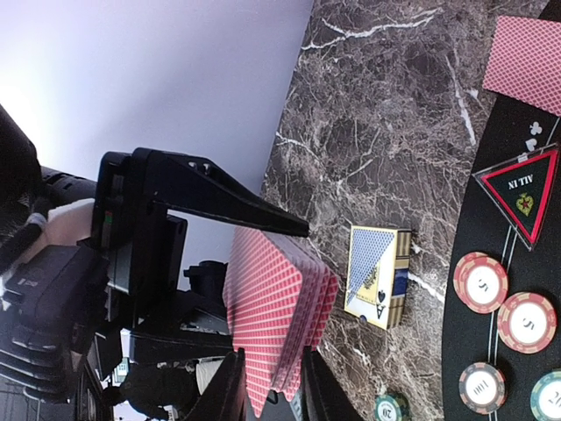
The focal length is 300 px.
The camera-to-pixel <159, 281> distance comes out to 0.174 metres.
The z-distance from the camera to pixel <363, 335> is 0.293 metres.
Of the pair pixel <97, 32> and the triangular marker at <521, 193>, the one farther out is pixel <97, 32>.
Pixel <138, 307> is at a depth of 0.152 metres.
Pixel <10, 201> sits 0.118 metres from the camera.
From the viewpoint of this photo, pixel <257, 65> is 0.500 metres away.
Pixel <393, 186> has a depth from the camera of 0.271 metres.
